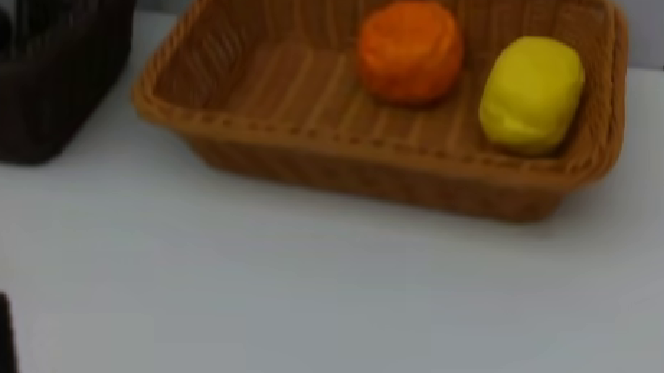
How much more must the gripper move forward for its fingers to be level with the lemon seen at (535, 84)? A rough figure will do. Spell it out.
Thirty-nine centimetres
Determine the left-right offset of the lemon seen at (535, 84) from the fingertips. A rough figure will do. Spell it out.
Right twelve centimetres
